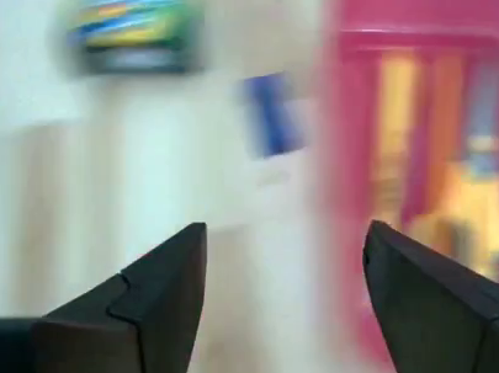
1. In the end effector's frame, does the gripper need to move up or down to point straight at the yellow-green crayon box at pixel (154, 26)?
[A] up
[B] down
[A] up
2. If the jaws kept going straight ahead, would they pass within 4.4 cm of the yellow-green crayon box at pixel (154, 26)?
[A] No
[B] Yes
[A] No
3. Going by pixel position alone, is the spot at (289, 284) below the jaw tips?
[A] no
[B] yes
[B] yes
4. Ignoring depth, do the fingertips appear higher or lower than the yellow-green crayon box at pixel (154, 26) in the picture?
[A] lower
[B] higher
[A] lower
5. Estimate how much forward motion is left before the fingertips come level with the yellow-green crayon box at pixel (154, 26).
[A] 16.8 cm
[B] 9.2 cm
[A] 16.8 cm
